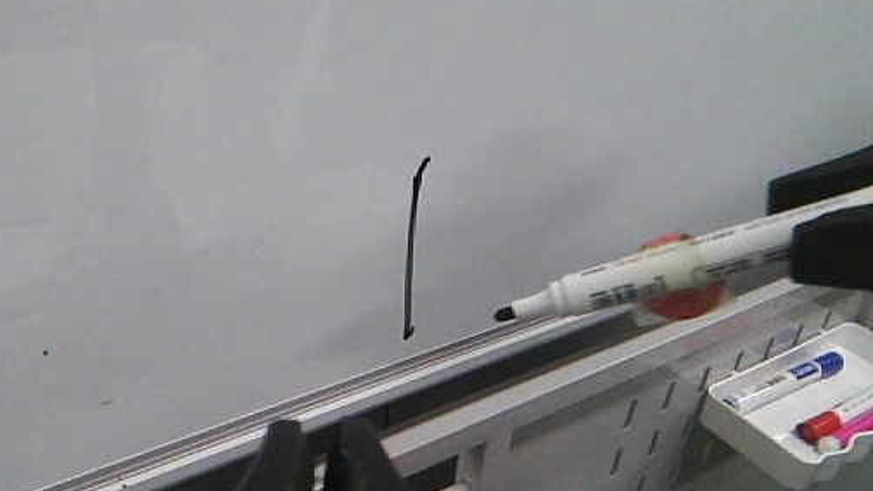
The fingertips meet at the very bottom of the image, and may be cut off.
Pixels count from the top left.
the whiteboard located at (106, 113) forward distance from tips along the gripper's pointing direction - 17.4 centimeters
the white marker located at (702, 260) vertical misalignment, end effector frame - down 2.8 centimeters
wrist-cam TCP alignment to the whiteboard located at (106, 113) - left 6.6 centimeters; up 1.3 centimeters
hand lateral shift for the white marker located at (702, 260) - right 12.2 centimeters
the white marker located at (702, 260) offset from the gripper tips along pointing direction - 15.0 centimeters
